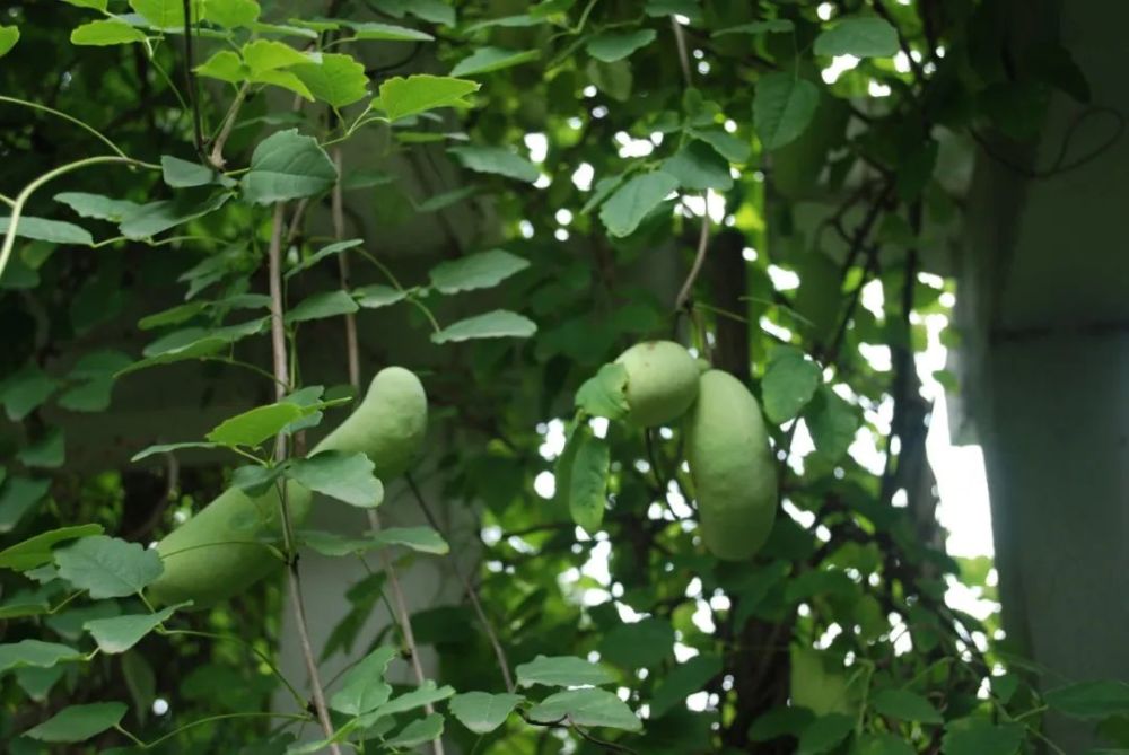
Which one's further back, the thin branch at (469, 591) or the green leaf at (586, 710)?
The thin branch
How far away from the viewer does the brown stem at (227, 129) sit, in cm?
83.0 cm
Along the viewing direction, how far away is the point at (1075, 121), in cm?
115.3 cm
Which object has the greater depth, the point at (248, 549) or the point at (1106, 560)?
The point at (1106, 560)
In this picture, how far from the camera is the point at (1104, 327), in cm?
126.5 cm
